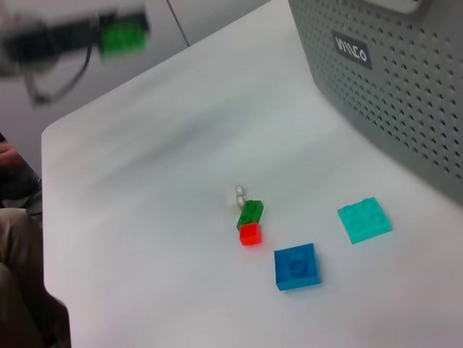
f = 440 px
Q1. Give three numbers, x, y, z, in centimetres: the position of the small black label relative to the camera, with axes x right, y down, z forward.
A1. [9.2, -10.3, 35.6]

